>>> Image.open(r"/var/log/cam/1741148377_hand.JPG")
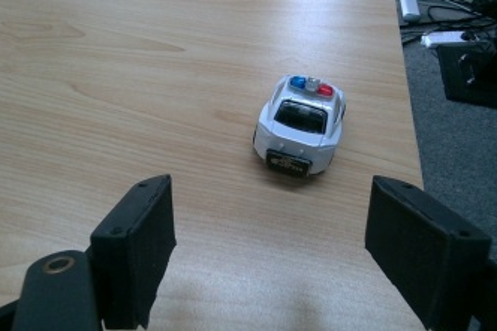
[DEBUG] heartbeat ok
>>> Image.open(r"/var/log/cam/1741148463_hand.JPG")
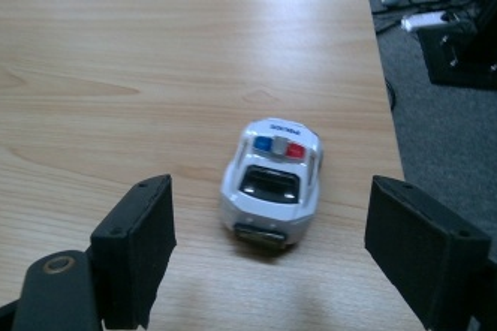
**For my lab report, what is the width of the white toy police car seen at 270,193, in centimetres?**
4.0 cm.

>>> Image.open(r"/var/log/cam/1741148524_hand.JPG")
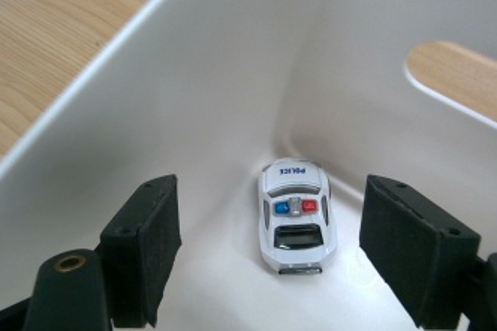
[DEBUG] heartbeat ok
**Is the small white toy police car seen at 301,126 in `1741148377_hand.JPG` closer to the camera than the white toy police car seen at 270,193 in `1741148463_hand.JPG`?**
No.

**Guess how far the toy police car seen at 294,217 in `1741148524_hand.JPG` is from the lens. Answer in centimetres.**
16.3 cm.

